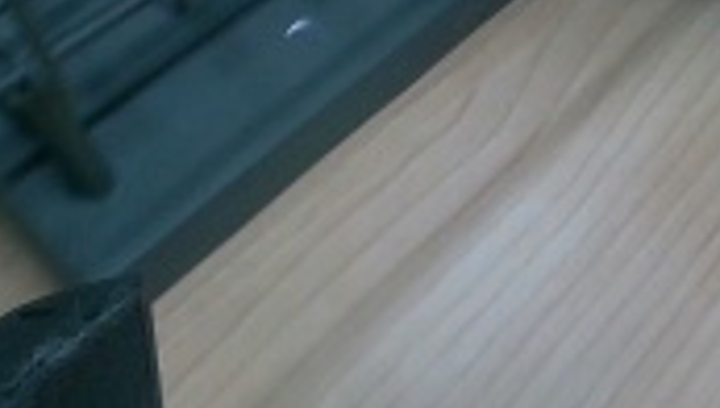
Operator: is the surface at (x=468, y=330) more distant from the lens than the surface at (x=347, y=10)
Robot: no
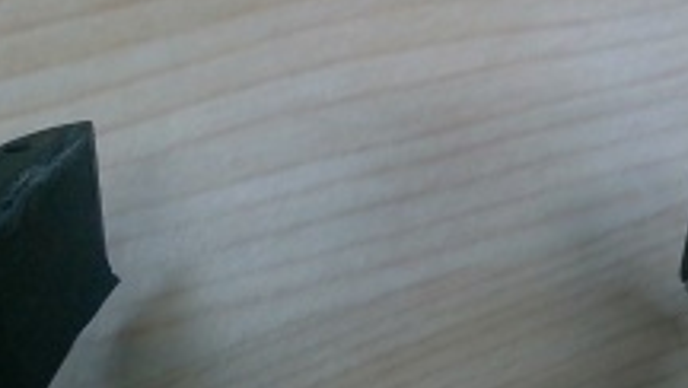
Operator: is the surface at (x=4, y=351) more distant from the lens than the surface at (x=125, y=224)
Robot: no
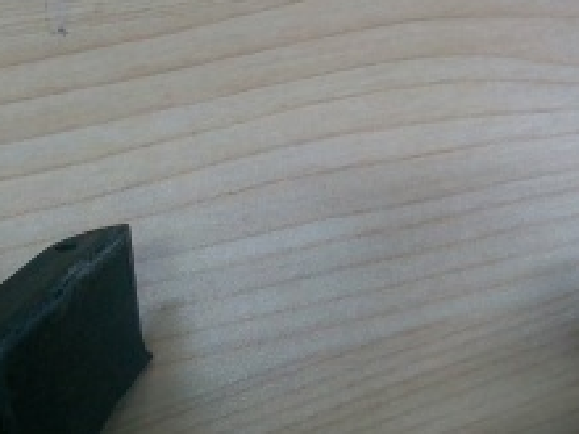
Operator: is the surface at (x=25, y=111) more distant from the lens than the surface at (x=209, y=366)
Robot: yes
